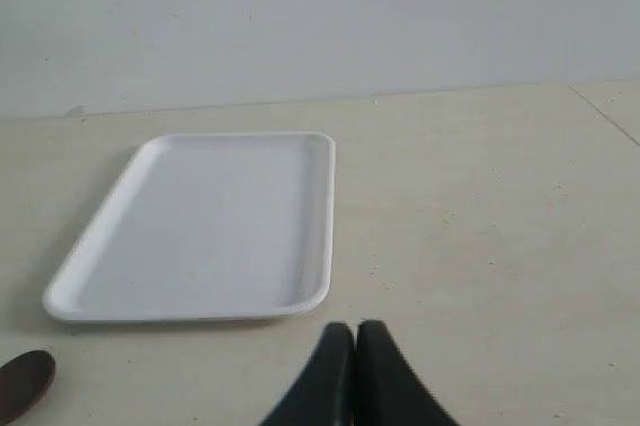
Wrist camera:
Across and up/down, how far is the wooden spoon from where the TCP is pointing? Use centimetres. Positive means right and up.
=> [-18.7, -12.8]
Is the white tray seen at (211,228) beyond where the jaws end up after a 44 cm advance along their pointing direction?
=> no
Sideways distance, fingertips to the white tray? Use centimetres. Count right as positive.
=> -11.6
how much further forward from the fingertips to the wooden spoon
Use centimetres.
=> 17.0
